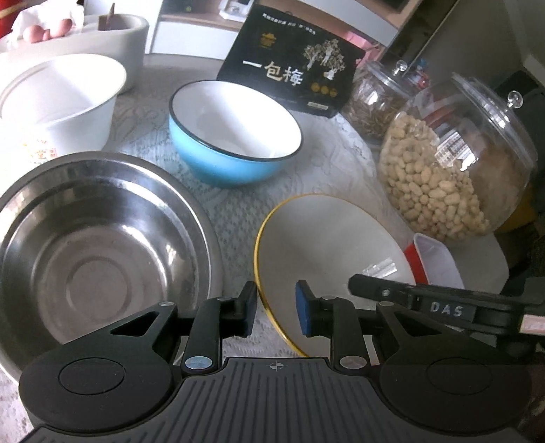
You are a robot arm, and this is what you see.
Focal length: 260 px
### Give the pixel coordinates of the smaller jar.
376,100

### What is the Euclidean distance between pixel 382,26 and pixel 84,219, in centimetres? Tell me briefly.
I'd say 226.9 centimeters.

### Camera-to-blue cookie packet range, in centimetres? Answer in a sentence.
I can't answer that: there isn't a blue cookie packet in the photo.

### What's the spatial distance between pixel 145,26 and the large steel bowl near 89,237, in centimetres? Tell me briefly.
About 28.2 centimeters apart.

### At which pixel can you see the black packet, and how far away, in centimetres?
292,76, 39.8 centimeters

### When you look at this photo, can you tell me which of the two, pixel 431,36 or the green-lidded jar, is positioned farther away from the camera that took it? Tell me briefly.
The camera can't see the green-lidded jar from here.

